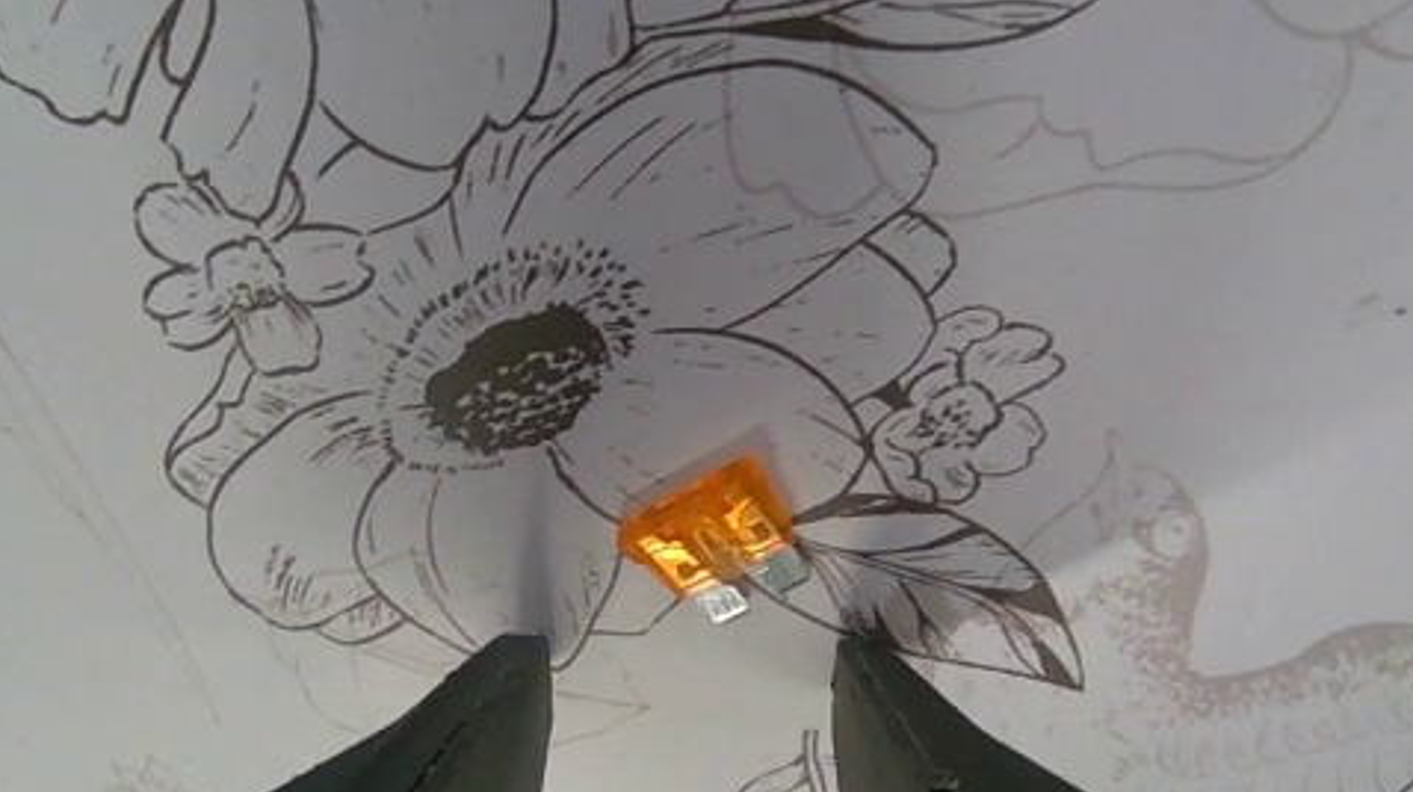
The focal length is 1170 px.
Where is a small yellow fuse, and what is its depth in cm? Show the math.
Location: (713, 539)
Endpoints: (659, 577), (788, 511)
Size in pixels = √((788 − 659)² + (577 − 511)²) = 145 px
Real size ≈ 1.8 cm
Depth = focal length × real size / size in pixels = 1170 × 1.8 / 145 = 14.5 cm
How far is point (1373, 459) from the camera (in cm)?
13.2
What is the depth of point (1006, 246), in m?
0.12
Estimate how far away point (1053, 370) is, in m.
0.13
